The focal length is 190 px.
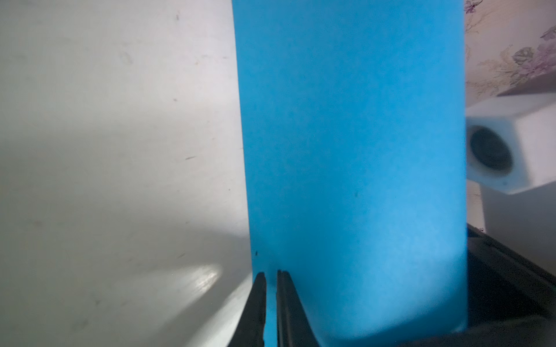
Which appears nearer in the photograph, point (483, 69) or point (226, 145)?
point (226, 145)

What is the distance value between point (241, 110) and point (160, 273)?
7.6 centimetres

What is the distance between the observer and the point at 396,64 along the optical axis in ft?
0.220

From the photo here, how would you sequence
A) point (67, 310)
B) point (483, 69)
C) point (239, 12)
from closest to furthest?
point (67, 310) < point (239, 12) < point (483, 69)

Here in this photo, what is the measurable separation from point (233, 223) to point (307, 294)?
1.84 inches

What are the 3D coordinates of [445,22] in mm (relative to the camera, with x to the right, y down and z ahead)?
(58, -47, 66)

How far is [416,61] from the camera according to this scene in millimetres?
67

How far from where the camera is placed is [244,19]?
0.089m

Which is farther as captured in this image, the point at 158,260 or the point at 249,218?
the point at 249,218

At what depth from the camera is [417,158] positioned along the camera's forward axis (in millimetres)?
71

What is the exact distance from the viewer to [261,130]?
0.092m

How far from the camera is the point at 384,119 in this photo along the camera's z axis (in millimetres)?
70

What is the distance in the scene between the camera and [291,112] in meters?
0.083

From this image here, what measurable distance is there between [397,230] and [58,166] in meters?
0.119

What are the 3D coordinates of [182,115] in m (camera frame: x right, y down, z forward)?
(-0.039, -0.022, 0.083)

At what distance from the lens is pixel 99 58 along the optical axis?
0.066 meters

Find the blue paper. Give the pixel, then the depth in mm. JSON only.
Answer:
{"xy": [354, 150], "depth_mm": 73}
